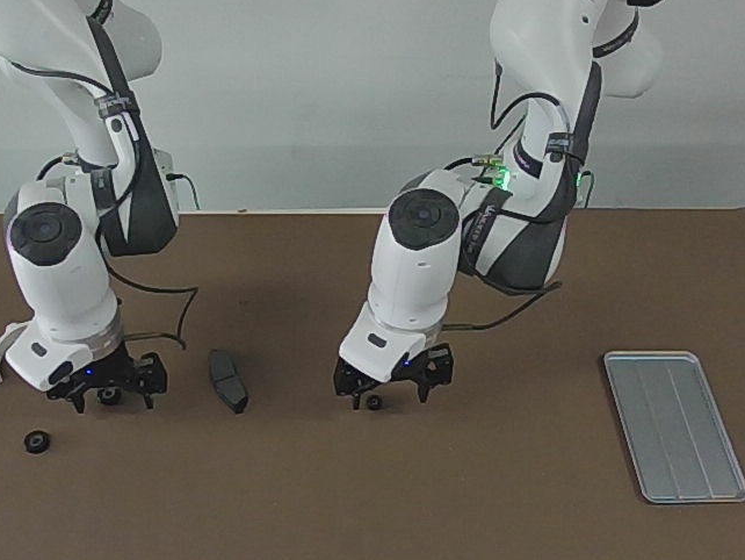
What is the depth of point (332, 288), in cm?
114.6
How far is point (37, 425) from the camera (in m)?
0.986
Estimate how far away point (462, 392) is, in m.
1.036
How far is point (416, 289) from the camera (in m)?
0.713
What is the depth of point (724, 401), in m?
1.029
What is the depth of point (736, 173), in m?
2.044
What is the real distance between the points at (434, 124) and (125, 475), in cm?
130.5
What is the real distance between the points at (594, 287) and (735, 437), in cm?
30.4
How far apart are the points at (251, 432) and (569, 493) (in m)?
0.435
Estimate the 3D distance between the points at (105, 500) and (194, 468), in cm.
11.9
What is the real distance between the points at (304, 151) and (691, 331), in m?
1.163
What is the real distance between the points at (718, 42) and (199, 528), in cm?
166.8
